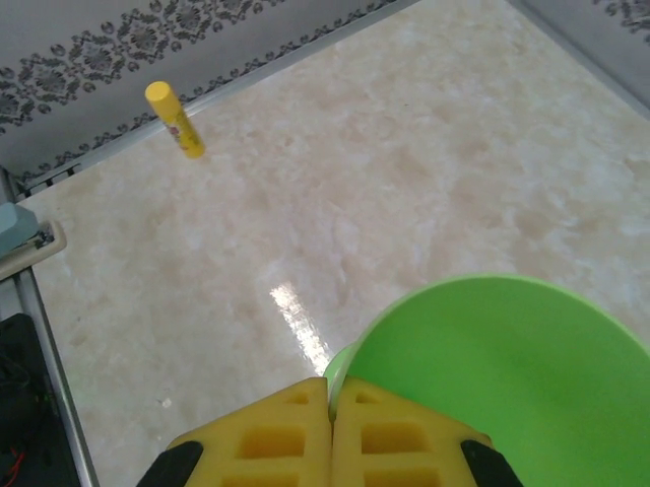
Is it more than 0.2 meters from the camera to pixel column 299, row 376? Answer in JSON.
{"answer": true}
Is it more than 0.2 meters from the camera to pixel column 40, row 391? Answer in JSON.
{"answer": true}
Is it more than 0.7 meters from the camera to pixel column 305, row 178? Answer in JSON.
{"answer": false}
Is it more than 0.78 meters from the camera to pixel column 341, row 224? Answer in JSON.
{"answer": false}
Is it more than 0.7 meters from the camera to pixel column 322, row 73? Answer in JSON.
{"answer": false}
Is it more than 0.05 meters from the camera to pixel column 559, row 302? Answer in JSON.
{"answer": true}
